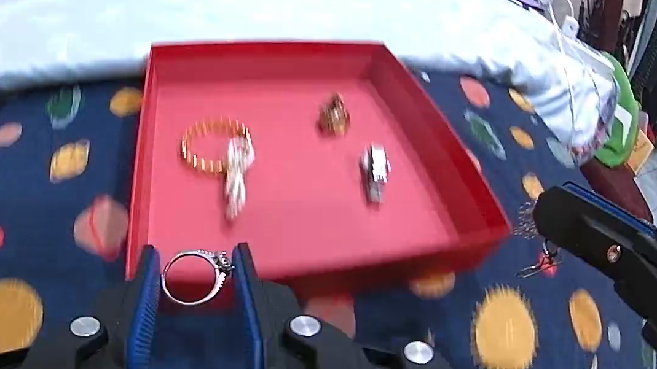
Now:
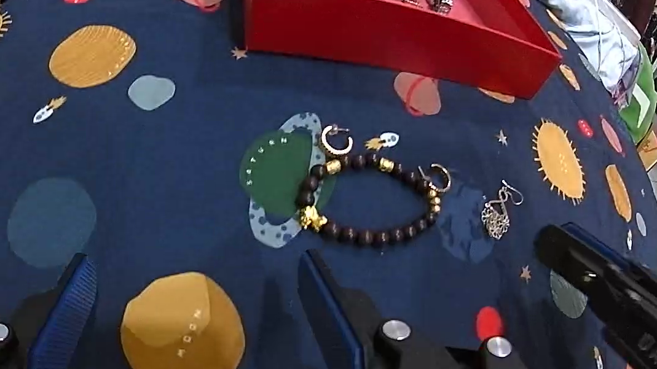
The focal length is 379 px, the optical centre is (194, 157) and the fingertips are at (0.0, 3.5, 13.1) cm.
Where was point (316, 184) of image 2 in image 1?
out of view
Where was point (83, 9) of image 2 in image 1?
out of view
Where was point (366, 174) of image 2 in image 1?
out of view
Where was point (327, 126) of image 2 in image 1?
out of view
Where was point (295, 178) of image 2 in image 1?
out of view
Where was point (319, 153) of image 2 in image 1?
out of view
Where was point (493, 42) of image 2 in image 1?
[416, 260]
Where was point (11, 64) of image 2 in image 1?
out of view
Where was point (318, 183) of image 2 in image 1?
out of view
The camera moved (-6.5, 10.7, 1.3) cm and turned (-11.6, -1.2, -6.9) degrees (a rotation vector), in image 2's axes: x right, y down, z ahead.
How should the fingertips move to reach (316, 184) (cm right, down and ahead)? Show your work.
In image 1: out of view, so can't triangulate
Depth by eye: about 16.3 cm
Right of the camera: about 5.5 cm
Down from the camera: about 1.2 cm
Offset = (right, down, depth) - fingertips = (5.5, 1.2, 16.3) - (0.0, 3.5, 13.1) = (5.5, -2.3, 3.2) cm
Between the fingers? no
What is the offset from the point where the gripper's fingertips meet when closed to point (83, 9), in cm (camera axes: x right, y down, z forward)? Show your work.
In image 1: out of view, so can't triangulate
Depth by eye: about 24.1 cm
Right of the camera: about -7.7 cm
Down from the camera: about -10.3 cm
Offset = (right, down, depth) - fingertips = (-7.7, -10.3, 24.1) - (0.0, 3.5, 13.1) = (-7.7, -13.8, 11.0) cm
Between the fingers? no
